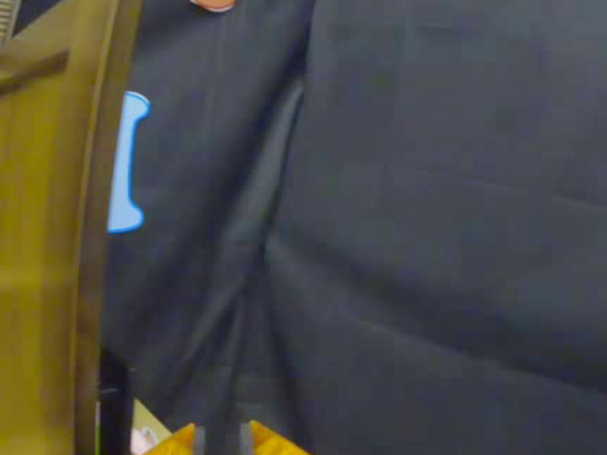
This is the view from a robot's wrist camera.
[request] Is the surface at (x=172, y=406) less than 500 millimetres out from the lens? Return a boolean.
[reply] false
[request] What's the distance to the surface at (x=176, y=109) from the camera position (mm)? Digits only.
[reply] 870
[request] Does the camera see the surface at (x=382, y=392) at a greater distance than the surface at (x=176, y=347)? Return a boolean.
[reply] false
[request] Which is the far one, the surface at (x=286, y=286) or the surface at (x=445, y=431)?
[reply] surface at (x=286, y=286)
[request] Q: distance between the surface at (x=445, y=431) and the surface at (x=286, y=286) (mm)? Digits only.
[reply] 512
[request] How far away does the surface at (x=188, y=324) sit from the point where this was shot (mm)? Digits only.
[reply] 1012
